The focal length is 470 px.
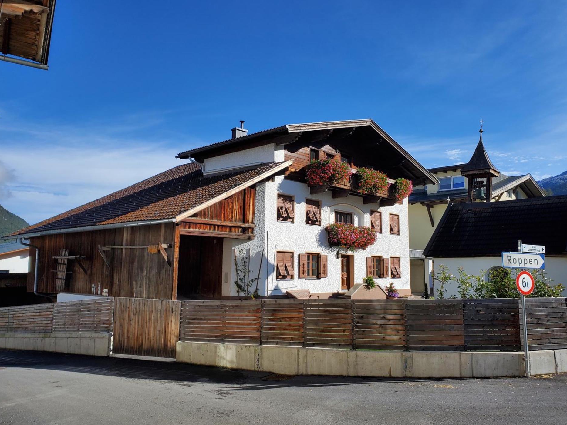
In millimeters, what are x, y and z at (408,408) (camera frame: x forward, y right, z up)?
(7181, 1924, -3022)

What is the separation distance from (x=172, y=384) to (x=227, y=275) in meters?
8.90

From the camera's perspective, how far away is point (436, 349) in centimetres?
941

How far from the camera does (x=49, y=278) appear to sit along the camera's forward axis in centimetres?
2036

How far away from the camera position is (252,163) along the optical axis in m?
19.2

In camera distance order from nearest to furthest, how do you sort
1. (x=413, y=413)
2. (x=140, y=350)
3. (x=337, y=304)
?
(x=413, y=413) → (x=337, y=304) → (x=140, y=350)

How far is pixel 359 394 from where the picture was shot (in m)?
8.14

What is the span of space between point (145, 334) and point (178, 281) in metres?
6.41

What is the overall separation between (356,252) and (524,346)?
501 inches

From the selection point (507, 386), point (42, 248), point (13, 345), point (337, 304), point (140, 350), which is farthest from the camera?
point (42, 248)

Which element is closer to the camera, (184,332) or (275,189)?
(184,332)

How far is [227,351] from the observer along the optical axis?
1091 cm

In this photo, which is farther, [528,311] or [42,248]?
[42,248]

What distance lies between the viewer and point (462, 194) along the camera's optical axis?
1225 inches

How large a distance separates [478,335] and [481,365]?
57 cm

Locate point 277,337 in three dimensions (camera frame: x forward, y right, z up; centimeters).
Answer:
(1045, -14, -279)

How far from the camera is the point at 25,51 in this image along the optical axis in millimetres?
7077

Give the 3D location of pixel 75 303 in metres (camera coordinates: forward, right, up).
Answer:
(14.78, -6.49, -2.86)

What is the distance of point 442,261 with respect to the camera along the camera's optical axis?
19.6 m

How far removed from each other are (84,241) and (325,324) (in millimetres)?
12182

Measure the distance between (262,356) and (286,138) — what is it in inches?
389

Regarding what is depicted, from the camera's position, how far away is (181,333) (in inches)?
464
